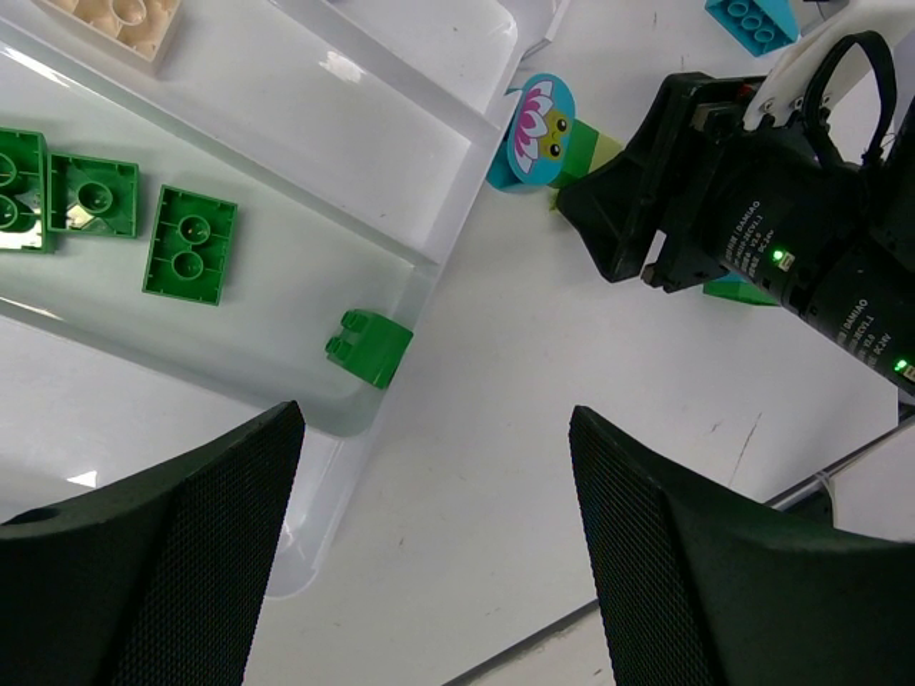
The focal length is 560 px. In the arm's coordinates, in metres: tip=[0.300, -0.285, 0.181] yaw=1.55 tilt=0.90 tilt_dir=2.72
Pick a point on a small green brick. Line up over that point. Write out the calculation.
Small green brick: pixel (369, 346)
Spot straight below the gripper: (306, 357)
Offset right in the picture ≈ 0.023 m
Offset up in the picture ≈ 0.007 m
Picture right, in the arm's axes = (cos(yaw), sin(yaw)) = (cos(1.55), sin(1.55)) = (0.021, 1.000)
Picture up, in the arm's axes = (-sin(yaw), cos(yaw)) = (-1.000, 0.021)
Move = offset right × picture right + offset up × picture up = 0.023 × (0.021, 1.000) + 0.007 × (-1.000, 0.021) = (-0.007, 0.023) m
Target = tip + move = (0.300, -0.285) + (-0.007, 0.023) = (0.293, -0.262) m
Distance to move = √((-0.007)² + 0.023²) = 0.024 m
Already lined up (within 0.02 m)? 0.024 ≥ 0.02, so no
